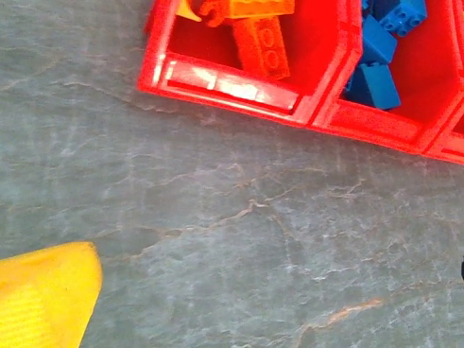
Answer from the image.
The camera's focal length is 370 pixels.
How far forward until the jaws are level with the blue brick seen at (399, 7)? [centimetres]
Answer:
26.6
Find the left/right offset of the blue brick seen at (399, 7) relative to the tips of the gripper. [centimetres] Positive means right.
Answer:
10.4
